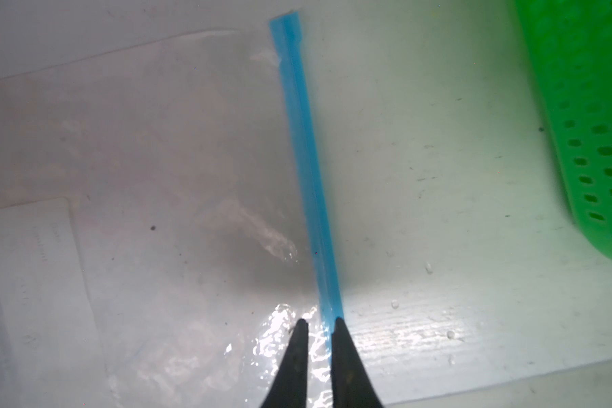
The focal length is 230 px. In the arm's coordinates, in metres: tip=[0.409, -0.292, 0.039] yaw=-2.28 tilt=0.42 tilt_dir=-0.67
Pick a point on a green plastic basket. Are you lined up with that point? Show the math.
Green plastic basket: at (586, 38)
Spot straight below the gripper: (319, 300)
Gap right in the image ≈ 0.089 m
Gap up in the image ≈ 0.100 m
Image right, in the arm's axes = (cos(yaw), sin(yaw)) = (cos(-2.28), sin(-2.28)) = (-0.651, -0.759)
Image up, in the arm's axes = (-sin(yaw), cos(yaw)) = (0.759, -0.651)
Move = gap right × image right + gap up × image up = 0.089 × (-0.651, -0.759) + 0.100 × (0.759, -0.651) = (0.018, -0.133) m
Goal = tip + move = (0.409, -0.292) + (0.018, -0.133) = (0.427, -0.425) m
Length of the move = √(0.018² + (-0.133)²) = 0.134 m
Lined up (within 0.02 m)? 0.134 ≥ 0.02, so no
